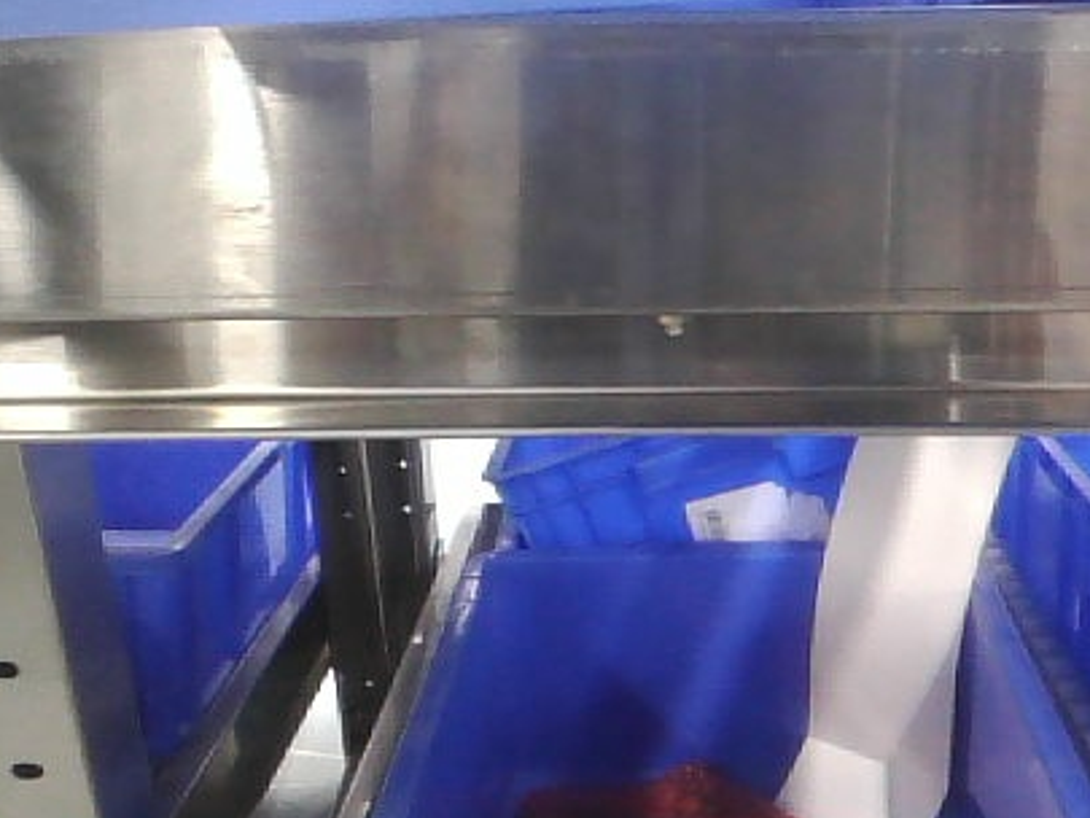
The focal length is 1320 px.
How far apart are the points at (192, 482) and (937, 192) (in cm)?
124.0
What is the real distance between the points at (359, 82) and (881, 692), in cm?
69.9
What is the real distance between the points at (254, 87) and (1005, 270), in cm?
17.6
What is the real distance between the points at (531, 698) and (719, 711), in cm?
13.5
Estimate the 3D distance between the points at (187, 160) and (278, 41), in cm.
3.5
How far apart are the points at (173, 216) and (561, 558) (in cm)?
66.9
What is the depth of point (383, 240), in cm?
30.6
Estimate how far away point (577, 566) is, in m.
0.94
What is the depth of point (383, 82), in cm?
29.8
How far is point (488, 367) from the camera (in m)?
0.35
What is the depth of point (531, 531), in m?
0.97
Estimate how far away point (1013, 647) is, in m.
0.79
